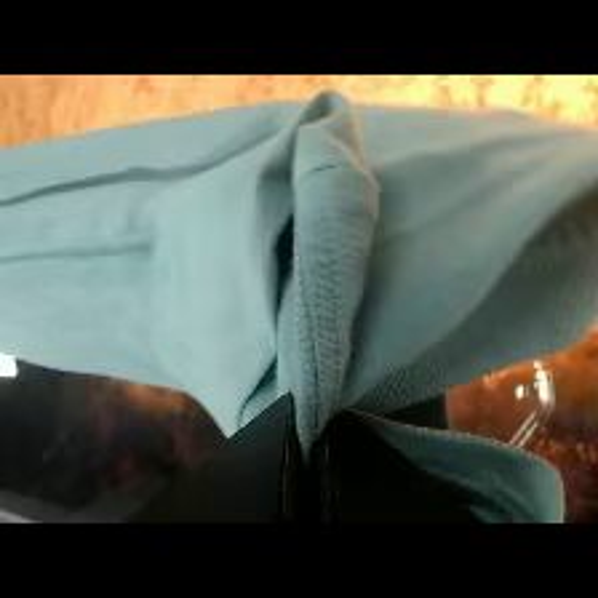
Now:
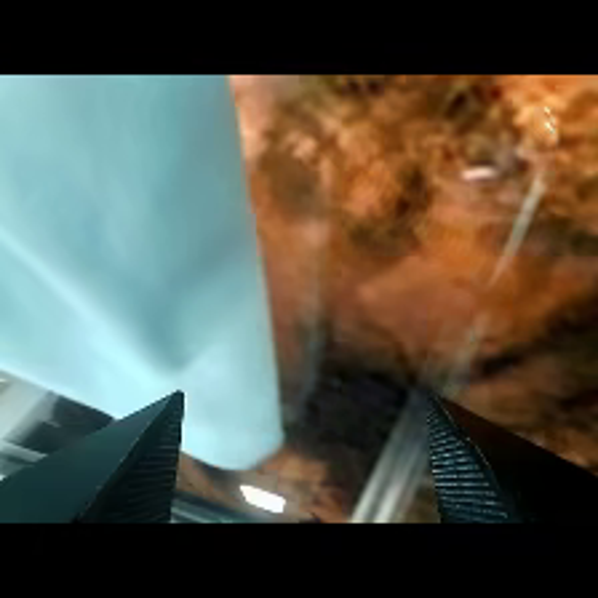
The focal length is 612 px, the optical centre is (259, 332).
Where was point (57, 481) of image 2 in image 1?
on the gripper
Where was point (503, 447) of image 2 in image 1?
on the gripper
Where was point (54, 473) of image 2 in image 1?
on the gripper
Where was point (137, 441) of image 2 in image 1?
on the gripper
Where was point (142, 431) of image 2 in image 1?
on the gripper
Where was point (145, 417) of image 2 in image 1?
on the gripper
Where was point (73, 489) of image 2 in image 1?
on the gripper
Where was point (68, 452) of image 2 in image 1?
on the gripper
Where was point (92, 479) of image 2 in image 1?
on the gripper
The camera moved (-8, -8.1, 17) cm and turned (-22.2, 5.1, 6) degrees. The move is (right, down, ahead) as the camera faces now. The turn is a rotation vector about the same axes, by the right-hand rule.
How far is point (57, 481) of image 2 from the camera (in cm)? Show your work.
Same point in image 1: it moves with the camera, so can't triangulate
Depth: about 11.6 cm
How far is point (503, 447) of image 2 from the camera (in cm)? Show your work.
Same point in image 1: it moves with the camera, so can't triangulate
Depth: about 13.6 cm
